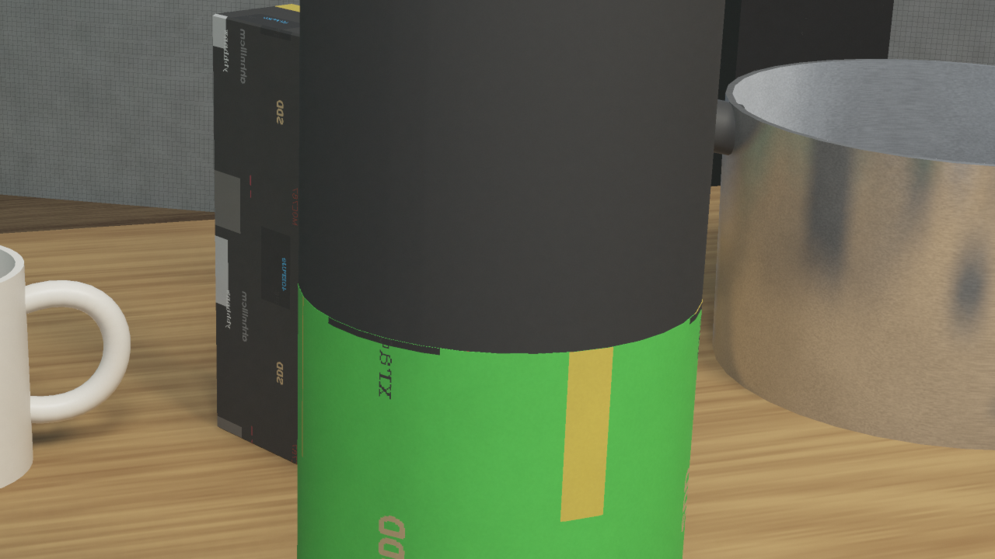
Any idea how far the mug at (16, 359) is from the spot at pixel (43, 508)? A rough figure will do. around 5 cm
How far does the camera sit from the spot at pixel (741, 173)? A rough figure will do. around 75 cm
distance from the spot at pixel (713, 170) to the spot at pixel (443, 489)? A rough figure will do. around 124 cm
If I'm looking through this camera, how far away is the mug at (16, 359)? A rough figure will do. around 64 cm
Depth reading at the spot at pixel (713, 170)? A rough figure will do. around 158 cm
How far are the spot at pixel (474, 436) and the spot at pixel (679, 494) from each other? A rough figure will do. around 6 cm
